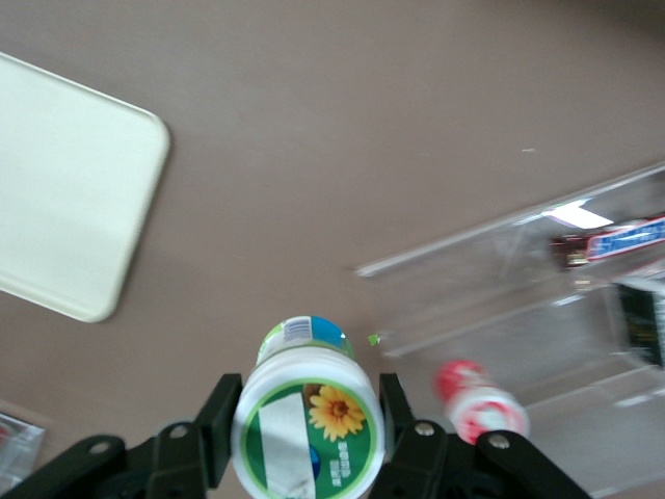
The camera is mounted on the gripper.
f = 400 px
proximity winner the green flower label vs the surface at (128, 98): the green flower label
